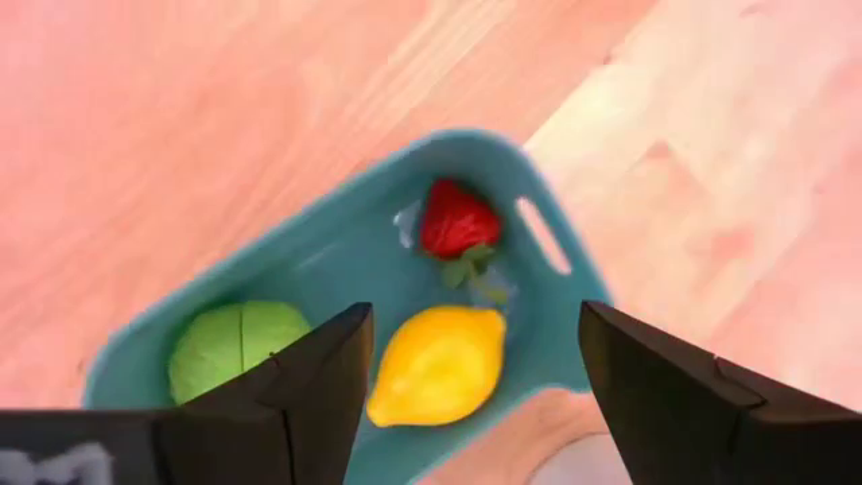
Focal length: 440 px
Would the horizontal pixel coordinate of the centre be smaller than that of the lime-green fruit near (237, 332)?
no

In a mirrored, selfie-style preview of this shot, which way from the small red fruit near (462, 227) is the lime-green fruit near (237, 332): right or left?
right

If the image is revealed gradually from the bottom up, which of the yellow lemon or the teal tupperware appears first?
the yellow lemon

